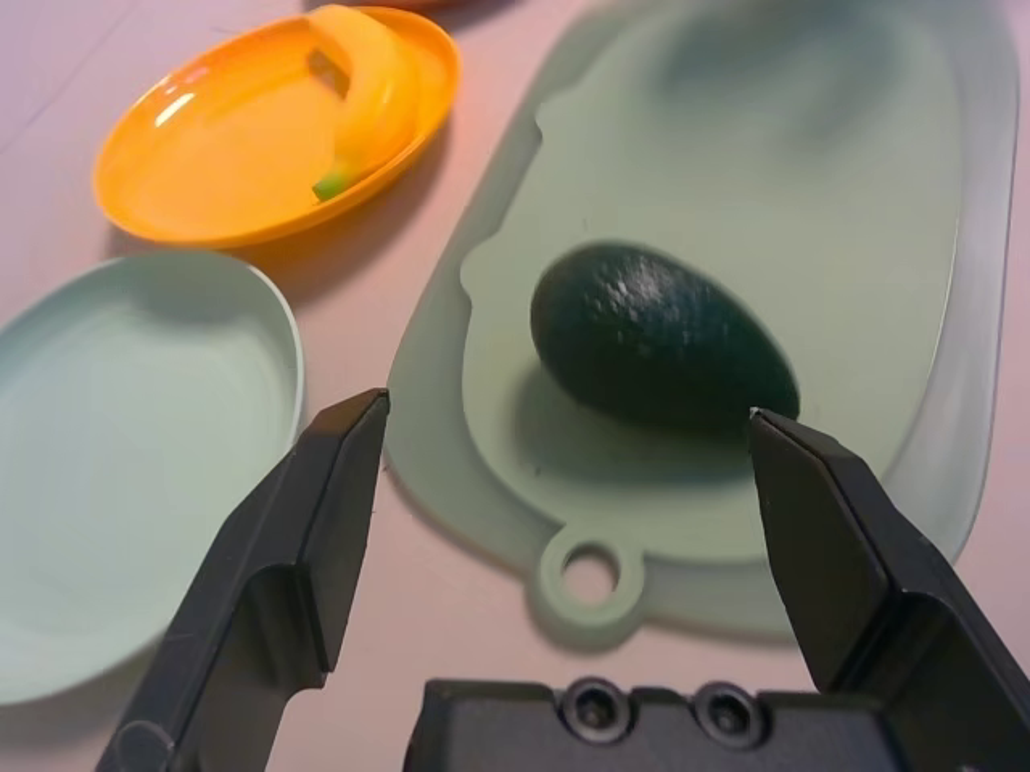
**Question:** In the photo, compared with the avocado, is the banana down or up?
**Answer:** Up

**Question:** To get to the avocado, must the banana move right or left in the picture?
**Answer:** Right

**Question:** To reach where the yellow plate at <213, 161> sits, must the avocado move closer to the camera or farther from the camera?
**Answer:** Farther

**Question:** Is the yellow plate at <213, 161> on the right-hand or left-hand side of the banana in this picture?
**Answer:** Left

**Question:** Which direction in the image, down or up, should the yellow plate at <213, 161> be moved toward the avocado?
**Answer:** Down

**Question:** in terms of distance from the camera, is the avocado farther or closer than the banana?
**Answer:** Closer

**Question:** Based on the image, is the avocado more than 20 millimeters across? (yes/no)
**Answer:** Yes

